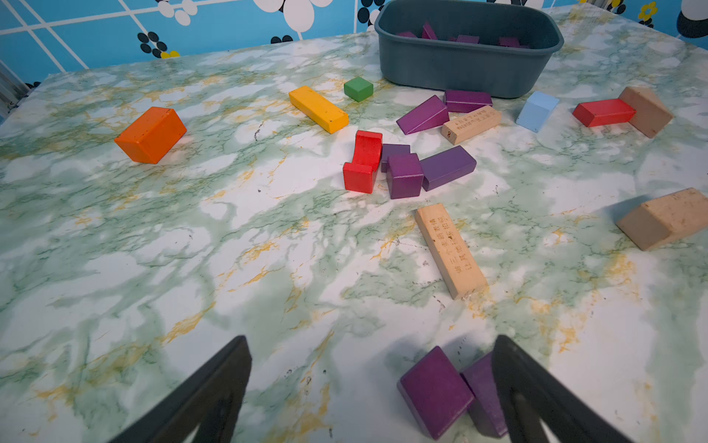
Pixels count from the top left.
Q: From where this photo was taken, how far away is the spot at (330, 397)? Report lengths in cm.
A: 15.8 cm.
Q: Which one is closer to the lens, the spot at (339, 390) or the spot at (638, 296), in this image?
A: The spot at (339, 390).
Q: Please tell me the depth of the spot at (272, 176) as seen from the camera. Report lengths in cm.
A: 26.8 cm.
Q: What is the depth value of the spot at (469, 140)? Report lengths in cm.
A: 30.4 cm.
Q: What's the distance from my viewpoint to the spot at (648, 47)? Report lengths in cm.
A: 45.7 cm.
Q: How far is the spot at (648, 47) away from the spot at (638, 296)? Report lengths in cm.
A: 53.5 cm.
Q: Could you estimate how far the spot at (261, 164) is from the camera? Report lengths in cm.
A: 27.9 cm.
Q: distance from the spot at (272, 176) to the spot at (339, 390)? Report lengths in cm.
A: 19.7 cm.
